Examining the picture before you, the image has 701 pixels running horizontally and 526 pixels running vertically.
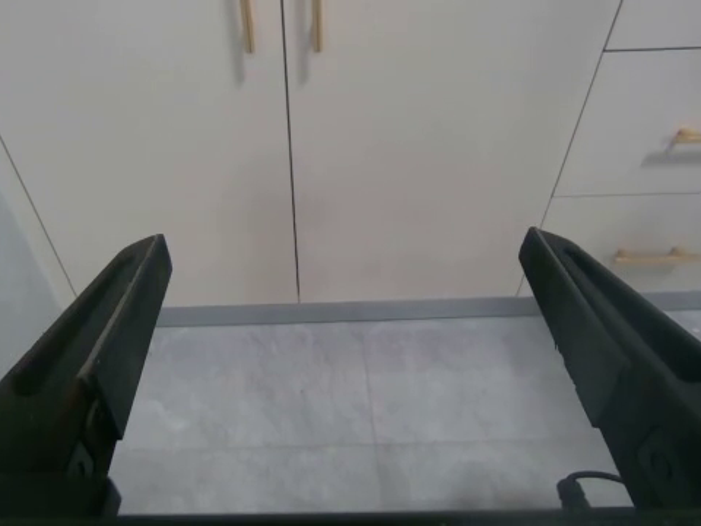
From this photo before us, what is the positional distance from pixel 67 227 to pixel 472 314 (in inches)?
30.93

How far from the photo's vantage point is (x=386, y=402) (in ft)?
2.878

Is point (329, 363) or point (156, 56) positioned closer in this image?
point (156, 56)

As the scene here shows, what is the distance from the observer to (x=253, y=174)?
71.0 cm

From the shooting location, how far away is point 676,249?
0.919m

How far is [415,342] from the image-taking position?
97.8 cm

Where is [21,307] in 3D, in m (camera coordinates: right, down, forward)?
(-0.524, 0.071, 0.713)

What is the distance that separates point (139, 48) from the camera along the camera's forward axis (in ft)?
1.893

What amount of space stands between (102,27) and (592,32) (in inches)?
24.07

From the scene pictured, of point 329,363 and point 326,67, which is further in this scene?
point 329,363

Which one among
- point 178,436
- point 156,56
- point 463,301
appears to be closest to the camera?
point 156,56

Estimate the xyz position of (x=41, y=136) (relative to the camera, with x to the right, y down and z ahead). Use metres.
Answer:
(-0.432, -0.177, 0.631)

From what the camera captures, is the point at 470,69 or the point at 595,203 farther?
the point at 595,203

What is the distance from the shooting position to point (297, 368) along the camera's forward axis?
92.1 cm

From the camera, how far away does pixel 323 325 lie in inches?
39.35

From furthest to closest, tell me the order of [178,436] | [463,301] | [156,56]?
[463,301], [178,436], [156,56]

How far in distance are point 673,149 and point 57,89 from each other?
89.8 centimetres

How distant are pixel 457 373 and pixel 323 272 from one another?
12.89 inches

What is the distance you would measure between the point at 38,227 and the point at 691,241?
1.136 metres

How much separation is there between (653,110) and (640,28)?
0.133 m

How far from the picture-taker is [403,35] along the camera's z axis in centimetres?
60.6

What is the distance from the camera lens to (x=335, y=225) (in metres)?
0.789

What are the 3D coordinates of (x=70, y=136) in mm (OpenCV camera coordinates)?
(-392, -177, 637)
